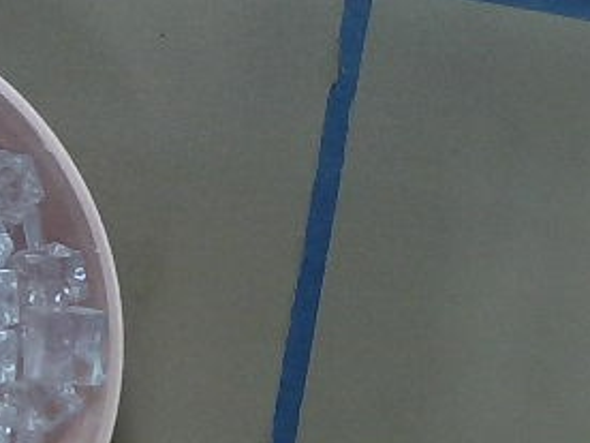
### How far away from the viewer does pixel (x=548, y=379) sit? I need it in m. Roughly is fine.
Its depth is about 0.38 metres.

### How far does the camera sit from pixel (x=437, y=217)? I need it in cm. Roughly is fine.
About 38 centimetres from the camera.

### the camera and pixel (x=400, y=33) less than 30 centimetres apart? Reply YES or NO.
NO.

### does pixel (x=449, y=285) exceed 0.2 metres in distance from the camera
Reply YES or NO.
YES.

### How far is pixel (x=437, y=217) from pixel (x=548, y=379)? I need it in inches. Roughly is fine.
Looks like 3 inches.

